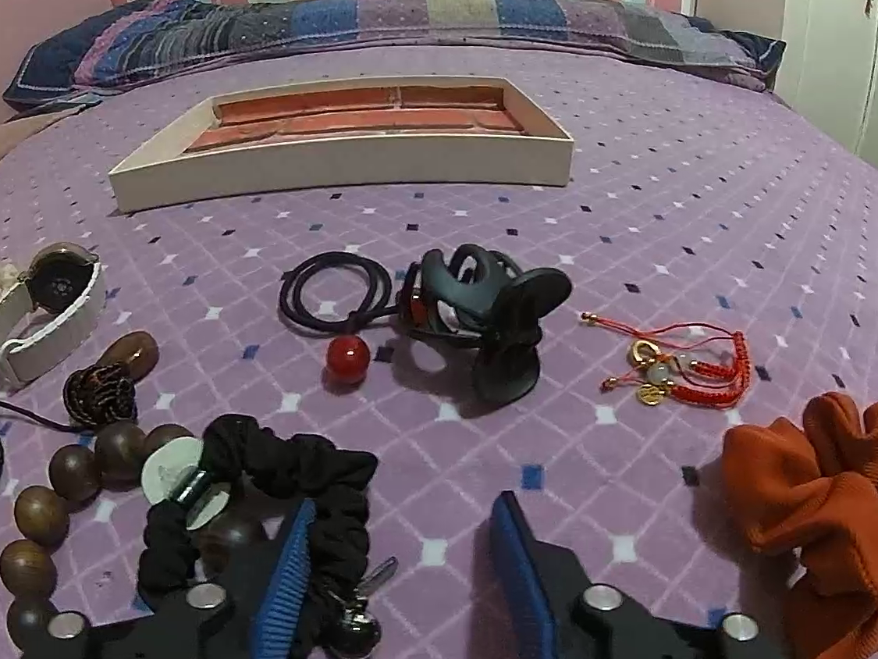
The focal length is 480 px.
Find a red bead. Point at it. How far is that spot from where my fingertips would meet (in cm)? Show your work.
Where the fingertips would meet: at (400, 519), depth ~ 12.9 cm
Red bead: at (348, 357), depth ~ 15.9 cm
Forward = object depth - fingertip depth = 15.9 - 12.9 = 3.0 cm
Right of the fingertips ~ -1.7 cm
Down from the fingertips ~ -4.6 cm
Total distance = sqrt(forward**2 + right**2 + down**2) = sqrt(3.0**2 + (-1.7)**2 + (-4.6)**2) = 5.7 cm
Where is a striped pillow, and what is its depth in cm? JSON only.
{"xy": [399, 30], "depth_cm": 88.8}
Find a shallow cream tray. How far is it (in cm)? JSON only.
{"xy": [352, 159], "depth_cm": 28.7}
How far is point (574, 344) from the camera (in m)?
0.177
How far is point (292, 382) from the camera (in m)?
0.169
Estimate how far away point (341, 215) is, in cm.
26.6
